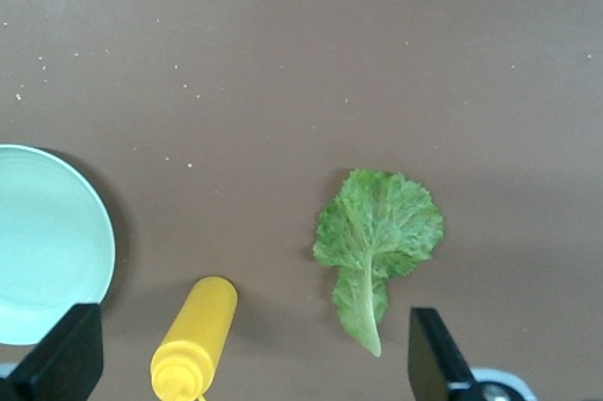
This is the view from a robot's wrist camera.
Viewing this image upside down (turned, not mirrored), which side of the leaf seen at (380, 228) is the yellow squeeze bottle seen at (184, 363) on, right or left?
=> right
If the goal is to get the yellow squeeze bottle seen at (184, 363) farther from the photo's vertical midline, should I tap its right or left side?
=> right
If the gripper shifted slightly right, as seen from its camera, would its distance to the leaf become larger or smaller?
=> smaller
